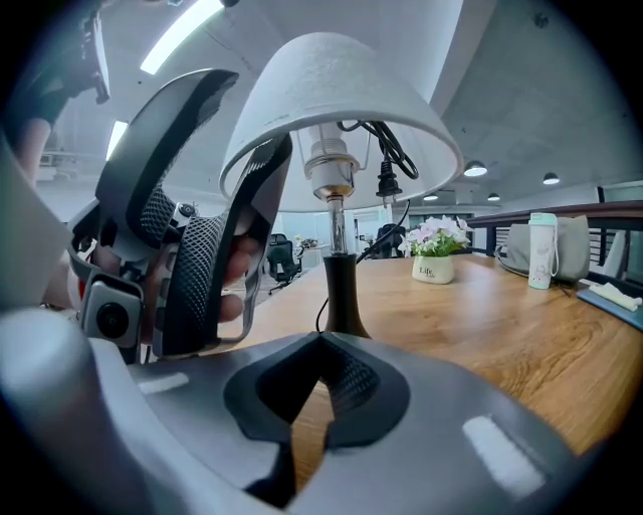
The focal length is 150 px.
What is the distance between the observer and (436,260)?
0.37 metres

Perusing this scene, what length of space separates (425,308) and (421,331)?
0.08 m

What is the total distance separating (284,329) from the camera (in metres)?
0.25

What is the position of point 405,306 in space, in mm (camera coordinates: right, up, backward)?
(172, -102, -284)

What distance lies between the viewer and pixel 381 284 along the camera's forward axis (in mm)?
436

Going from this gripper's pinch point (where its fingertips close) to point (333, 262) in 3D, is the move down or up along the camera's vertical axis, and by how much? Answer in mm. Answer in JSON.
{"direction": "up", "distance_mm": 48}

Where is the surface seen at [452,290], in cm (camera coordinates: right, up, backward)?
(32.8, -8.4, -31.0)

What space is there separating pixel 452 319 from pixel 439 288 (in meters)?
0.16

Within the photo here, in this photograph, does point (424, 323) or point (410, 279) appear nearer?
point (424, 323)

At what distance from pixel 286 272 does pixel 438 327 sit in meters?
2.32

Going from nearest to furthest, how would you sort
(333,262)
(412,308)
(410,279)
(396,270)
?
(333,262) → (412,308) → (410,279) → (396,270)

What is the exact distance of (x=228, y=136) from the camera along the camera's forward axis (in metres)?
2.65

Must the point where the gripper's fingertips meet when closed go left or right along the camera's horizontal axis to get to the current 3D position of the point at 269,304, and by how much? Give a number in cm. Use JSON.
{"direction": "left", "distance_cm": 12.7}

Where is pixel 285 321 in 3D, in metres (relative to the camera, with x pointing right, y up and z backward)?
(-0.072, -0.127, -0.282)

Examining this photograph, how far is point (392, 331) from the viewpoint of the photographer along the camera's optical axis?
0.696ft

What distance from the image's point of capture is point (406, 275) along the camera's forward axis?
494 mm

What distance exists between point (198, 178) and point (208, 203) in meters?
0.84

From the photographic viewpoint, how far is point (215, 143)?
8.958ft

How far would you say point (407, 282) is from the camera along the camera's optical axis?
1.387ft

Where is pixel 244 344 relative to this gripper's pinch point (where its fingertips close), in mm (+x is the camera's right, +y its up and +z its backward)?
(-119, -89, -104)

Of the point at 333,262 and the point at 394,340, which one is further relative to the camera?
the point at 394,340

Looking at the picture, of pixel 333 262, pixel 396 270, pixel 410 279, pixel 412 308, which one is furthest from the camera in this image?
pixel 396 270

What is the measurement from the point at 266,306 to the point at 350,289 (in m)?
0.28

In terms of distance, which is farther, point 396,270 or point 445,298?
point 396,270

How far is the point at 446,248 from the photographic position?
14.07 inches

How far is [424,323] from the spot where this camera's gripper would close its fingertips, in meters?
0.21

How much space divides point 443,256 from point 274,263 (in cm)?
219.5
